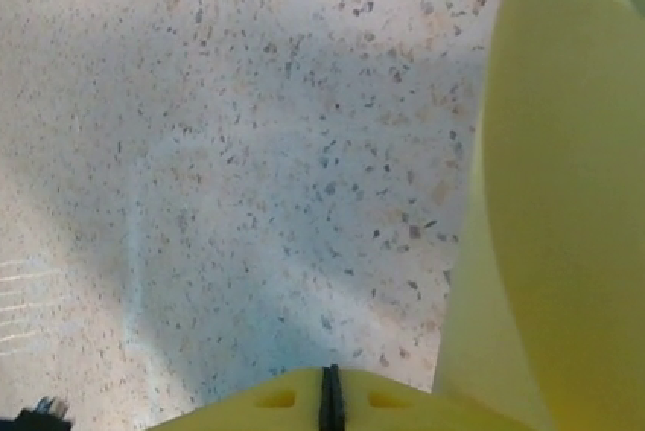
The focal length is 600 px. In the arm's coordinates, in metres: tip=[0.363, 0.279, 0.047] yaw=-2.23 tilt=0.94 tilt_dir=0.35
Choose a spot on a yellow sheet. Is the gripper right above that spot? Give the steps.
Yellow sheet: pixel (636, 215)
Going straight down, the gripper lands at: (456, 355)
Offset right in the image ≈ 0.034 m
Offset up in the image ≈ 0.028 m
Image right, in the arm's axes = (cos(yaw), sin(yaw)) = (cos(-2.23), sin(-2.23)) = (-0.612, -0.790)
Image up, in the arm's axes = (-sin(yaw), cos(yaw)) = (0.790, -0.612)
Move = offset right × image right + offset up × image up = 0.034 × (-0.612, -0.790) + 0.028 × (0.790, -0.612) = (0.001, -0.044) m
Target = tip + move = (0.363, 0.279) + (0.001, -0.044) = (0.364, 0.235) m
Length of the move = √(0.001² + (-0.044)²) = 0.044 m
Lined up (within 0.02 m)? 0.044 ≥ 0.02, so no
